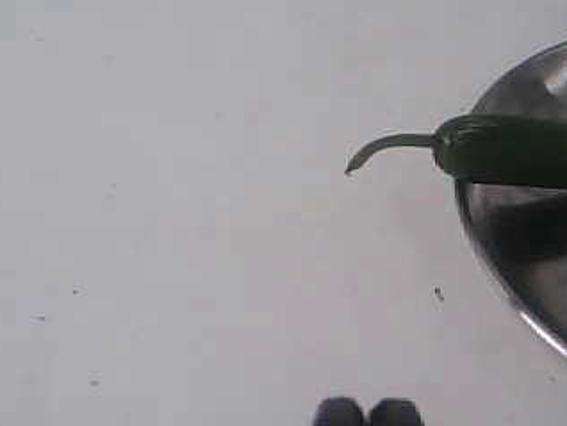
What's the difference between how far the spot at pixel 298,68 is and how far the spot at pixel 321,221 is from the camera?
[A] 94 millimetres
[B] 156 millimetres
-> A
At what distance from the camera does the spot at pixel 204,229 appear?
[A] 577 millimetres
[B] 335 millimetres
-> B
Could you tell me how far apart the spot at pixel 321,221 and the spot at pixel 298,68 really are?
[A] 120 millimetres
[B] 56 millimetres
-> A
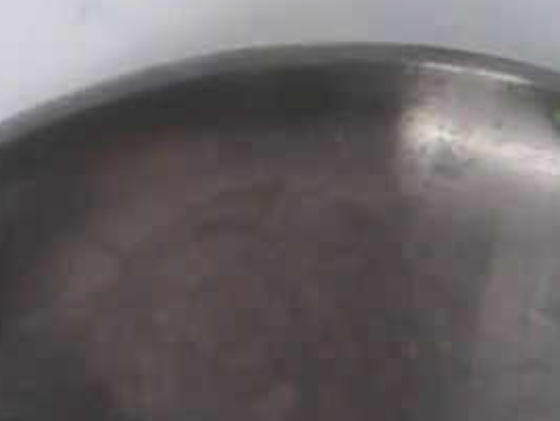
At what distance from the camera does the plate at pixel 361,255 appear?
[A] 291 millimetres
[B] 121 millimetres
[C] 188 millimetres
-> C
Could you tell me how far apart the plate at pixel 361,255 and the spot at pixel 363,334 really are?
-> 14 millimetres
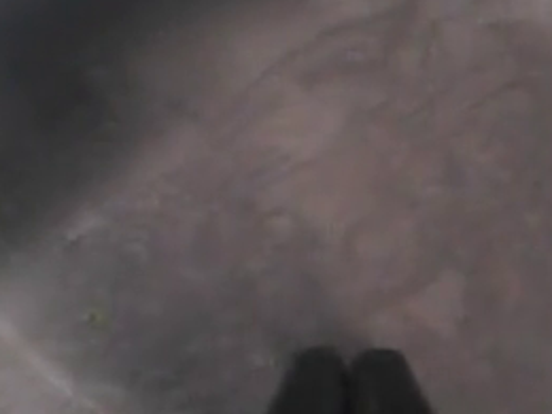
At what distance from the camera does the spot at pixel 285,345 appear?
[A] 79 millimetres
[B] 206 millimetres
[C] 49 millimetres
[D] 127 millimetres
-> D
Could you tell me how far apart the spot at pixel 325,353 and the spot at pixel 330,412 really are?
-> 16 millimetres
